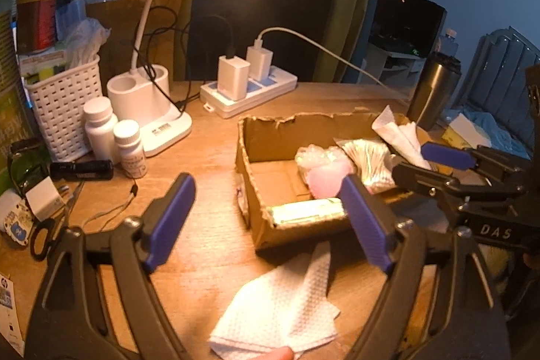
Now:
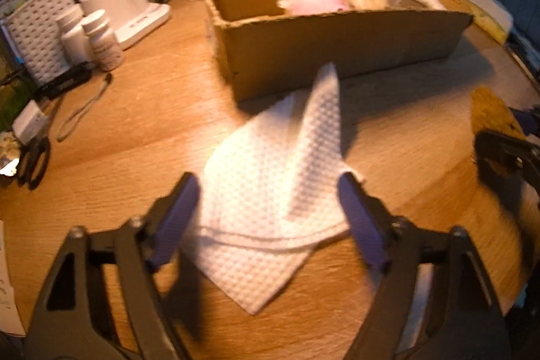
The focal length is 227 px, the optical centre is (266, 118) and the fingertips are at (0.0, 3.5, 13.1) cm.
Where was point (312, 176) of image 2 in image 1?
[306, 312]
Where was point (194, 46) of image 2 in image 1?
[217, 180]
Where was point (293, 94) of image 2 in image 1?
[299, 256]
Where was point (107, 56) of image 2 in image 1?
[134, 167]
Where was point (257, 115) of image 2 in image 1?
[272, 270]
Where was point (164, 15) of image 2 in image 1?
[187, 130]
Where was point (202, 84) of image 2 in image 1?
[227, 226]
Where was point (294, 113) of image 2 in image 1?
[299, 272]
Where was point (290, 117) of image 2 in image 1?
[296, 274]
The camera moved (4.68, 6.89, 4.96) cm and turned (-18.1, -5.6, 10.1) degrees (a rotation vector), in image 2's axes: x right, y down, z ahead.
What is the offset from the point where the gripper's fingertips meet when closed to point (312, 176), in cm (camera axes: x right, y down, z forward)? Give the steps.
Match in image 1: (306, 312)
Lens distortion: too large to triangulate
Depth ≈ 11.8 cm
Right of the camera = (x − centre x) × depth / focal length = (312 − 266) × 11.8 / 227 = 2.4 cm
Down from the camera = (y − centre y) × depth / focal length = (176 − 118) × 11.8 / 227 = 3.0 cm
From the fingertips = (right, down, depth) − fingertips = (2.4, 3.0, 11.8) − (0.0, 3.5, 13.1) = (2.4, -0.5, -1.3) cm
Would the fingertips close on that exact spot? maybe
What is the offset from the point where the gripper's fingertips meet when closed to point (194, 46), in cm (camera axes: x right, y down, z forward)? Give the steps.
Match in image 1: (217, 180)
Lens distortion: too large to triangulate
Depth ≈ 21.2 cm
Right of the camera ≈ -7.2 cm
Down from the camera ≈ -7.2 cm
From the fingertips = (right, down, depth) − fingertips = (-7.2, -7.2, 21.2) − (0.0, 3.5, 13.1) = (-7.2, -10.7, 8.1) cm
Would the fingertips close on that exact spot? no
